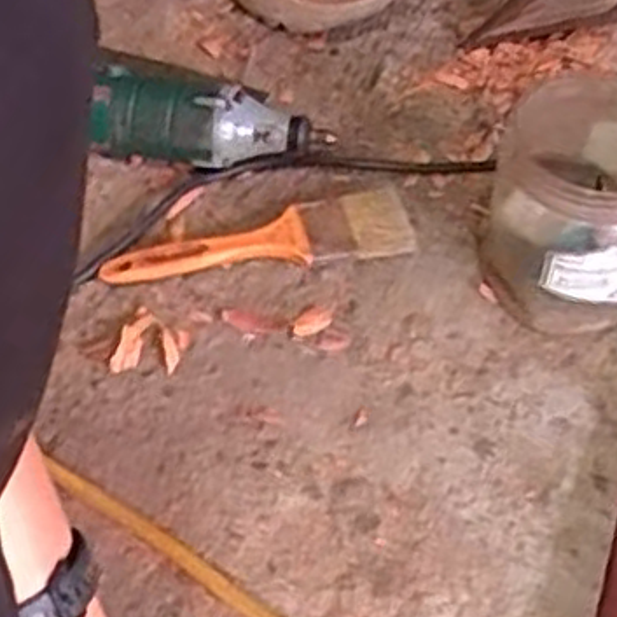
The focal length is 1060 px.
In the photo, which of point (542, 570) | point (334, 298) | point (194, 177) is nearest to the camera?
point (542, 570)

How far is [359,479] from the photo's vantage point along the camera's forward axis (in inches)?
21.68

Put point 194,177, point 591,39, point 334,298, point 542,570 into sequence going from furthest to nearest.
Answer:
point 591,39, point 194,177, point 334,298, point 542,570

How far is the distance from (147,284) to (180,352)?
51 mm

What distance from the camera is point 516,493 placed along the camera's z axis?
550 mm

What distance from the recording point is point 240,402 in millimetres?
573

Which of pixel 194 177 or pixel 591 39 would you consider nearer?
pixel 194 177

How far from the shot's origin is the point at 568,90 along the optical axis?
0.58 meters

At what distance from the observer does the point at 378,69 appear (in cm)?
73.0

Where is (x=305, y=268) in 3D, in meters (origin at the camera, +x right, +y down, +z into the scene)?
(-0.002, -0.024, 0.621)

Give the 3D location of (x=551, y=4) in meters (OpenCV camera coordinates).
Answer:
(0.162, -0.204, 0.704)

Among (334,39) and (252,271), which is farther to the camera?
(334,39)

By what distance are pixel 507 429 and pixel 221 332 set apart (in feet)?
0.54

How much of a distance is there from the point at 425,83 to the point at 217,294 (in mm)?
225

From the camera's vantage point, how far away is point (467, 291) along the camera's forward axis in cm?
62.3

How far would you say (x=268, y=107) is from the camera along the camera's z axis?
66.0 cm

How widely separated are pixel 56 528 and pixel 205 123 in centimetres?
32.3

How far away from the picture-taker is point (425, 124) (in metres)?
0.70

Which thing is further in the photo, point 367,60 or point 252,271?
point 367,60

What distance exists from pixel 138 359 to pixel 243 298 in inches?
2.87

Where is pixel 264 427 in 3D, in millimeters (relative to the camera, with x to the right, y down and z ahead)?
(-24, 62, 565)

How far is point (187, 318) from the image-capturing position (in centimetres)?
60.2

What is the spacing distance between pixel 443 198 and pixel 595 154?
9.7 cm
